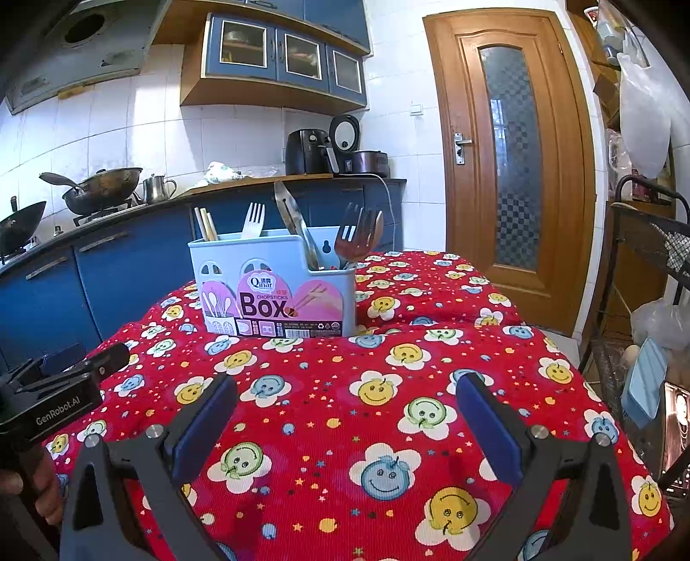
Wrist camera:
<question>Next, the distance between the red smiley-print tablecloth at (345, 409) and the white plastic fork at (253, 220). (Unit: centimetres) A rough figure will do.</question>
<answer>24</answer>
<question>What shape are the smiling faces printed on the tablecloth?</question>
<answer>The smiling faces are round.</answer>
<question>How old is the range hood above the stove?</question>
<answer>The photo can't show how old the range hood is.</answer>
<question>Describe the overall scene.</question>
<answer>This is a kitchen with blue cabinets, white tiled walls and a wooden door. In front is a table covered with a bright red patterned cloth, with a utensil holder standing on it. Black gripper parts are visible at the bottom and left of the view.</answer>
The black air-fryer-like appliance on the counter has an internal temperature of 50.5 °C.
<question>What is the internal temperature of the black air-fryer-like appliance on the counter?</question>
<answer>Its internal temperature is 50.5 °C.</answer>
